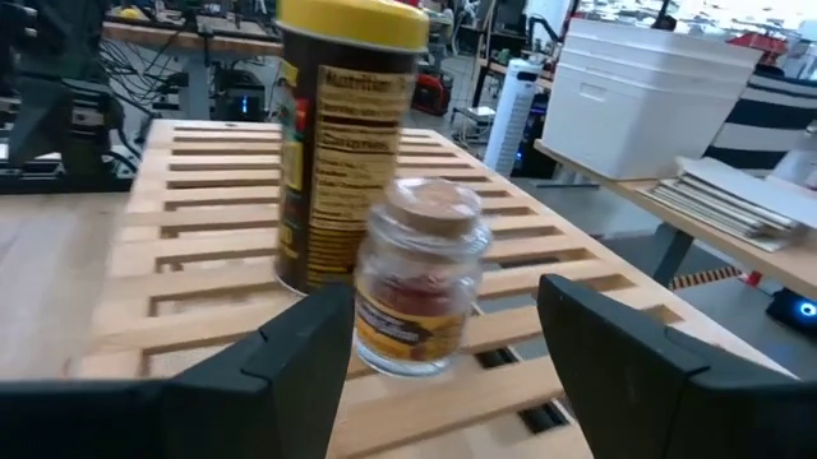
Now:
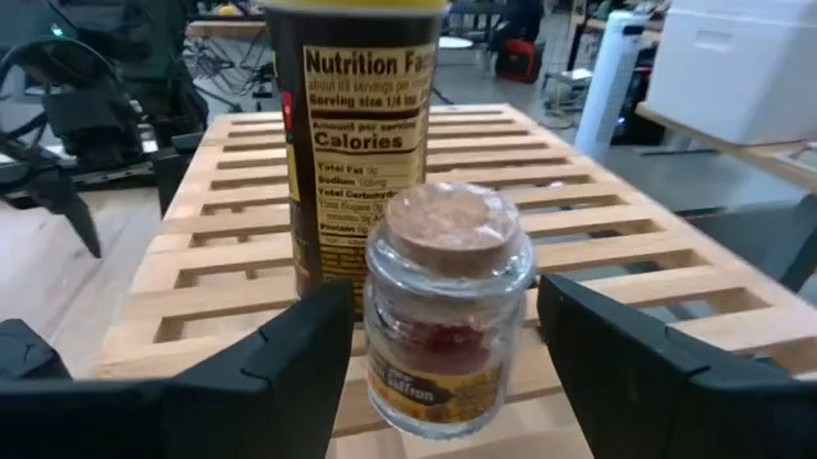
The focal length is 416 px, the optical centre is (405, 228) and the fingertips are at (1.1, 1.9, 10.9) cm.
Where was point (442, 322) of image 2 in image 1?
[427, 273]
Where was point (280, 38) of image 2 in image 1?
[297, 57]
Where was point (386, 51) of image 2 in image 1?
[382, 75]
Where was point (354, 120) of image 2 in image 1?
[353, 125]
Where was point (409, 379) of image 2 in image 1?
[397, 322]
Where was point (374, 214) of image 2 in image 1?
[359, 202]
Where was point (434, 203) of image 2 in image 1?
[420, 188]
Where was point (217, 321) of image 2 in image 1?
[204, 300]
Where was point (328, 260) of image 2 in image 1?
[315, 241]
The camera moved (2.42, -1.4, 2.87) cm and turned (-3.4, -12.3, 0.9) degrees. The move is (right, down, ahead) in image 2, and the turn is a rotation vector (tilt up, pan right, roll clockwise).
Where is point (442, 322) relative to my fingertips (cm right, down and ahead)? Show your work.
Match in image 1: (427, 273)
Lens distortion: small
Without the rotation = (427, 273) rotated by (3.4, 12.3, -0.9) degrees = (519, 248)
Parallax in x = 519 − 442 = 77 px
Pixels from centre = 519 − 405 = 114 px
Depth = (focal length × move right − pixels from centre × move ahead) / parallax = (416 × 2.42 − 114 × 2.87) / 77 = (1006.72 − 327.18) / 77 = 679.54 / 77 = 8.8 cm
Right of the camera = (x − centre x) × depth / focal length = (442 − 405) × 8.8 / 416 = 0.8 cm
Down from the camera = (y − centre y) × depth / focal length = (322 − 228) × 8.8 / 416 = 2.0 cm
From the fingertips = (right, down, depth) − fingertips = (0.8, 2.0, 8.8) − (1.1, 1.9, 10.9) = (-0.3, 0.1, -2.1) cm
Would the fingertips close on that exact spot? yes
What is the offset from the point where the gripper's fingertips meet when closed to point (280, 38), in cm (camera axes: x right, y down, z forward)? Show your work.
Match in image 1: (297, 57)
Lens distortion: small
Without the rotation = (297, 57) rotated by (3.4, 12.3, -0.9) degrees = (384, 35)
Parallax in x = 384 − 280 = 104 px
Pixels from centre = 384 − 405 = -21 px
Depth = (focal length × move right − pixels from centre × move ahead) / parallax = (416 × 2.42 − (-21) × 2.87) / 104 = (1006.72 − (-60.27)) / 104 = 1066.99 / 104 = 10.3 cm
Right of the camera = (x − centre x) × depth / focal length = (280 − 405) × 10.3 / 416 = -3.1 cm
Down from the camera = (y − centre y) × depth / focal length = (38 − 228) × 10.3 / 416 = -4.7 cm
From the fingertips = (right, down, depth) − fingertips = (-3.1, -4.7, 10.3) − (1.1, 1.9, 10.9) = (-4.2, -6.6, -0.6) cm
Would the fingertips close on that exact spot? no
